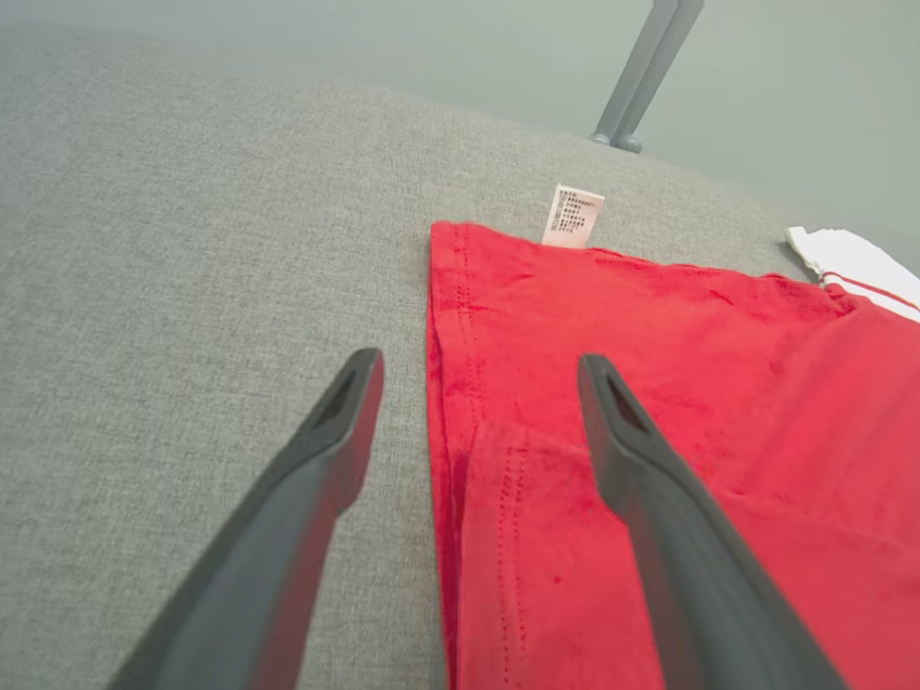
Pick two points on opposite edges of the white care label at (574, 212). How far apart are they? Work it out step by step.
Real size ≈ 2.9 cm
Edge pixels: (565, 246), (581, 190)
Size in pixels = sqrt((581 - 565)^2 + (246 - 190)^2) = 58 px
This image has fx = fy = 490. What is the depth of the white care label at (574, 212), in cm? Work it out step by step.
Depth = focal length * real size / size in pixels = 490 * 2.9 / 58 = 24.5 cm
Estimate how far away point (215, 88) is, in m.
0.29
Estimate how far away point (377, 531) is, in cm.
15.6
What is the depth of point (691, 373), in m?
0.23
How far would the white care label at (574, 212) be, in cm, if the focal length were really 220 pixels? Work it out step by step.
Depth = focal length * real size / size in pixels = 220 * 2.9 / 58 = 11.0 cm
